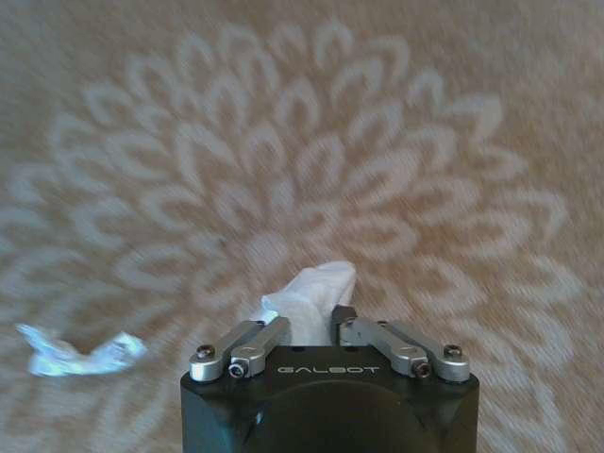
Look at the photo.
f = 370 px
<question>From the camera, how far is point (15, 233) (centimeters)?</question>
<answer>28.3 cm</answer>
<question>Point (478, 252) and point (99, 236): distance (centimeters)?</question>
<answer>28.7 cm</answer>
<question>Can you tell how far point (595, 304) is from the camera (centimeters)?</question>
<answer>26.1 cm</answer>
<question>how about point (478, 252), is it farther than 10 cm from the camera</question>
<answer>yes</answer>
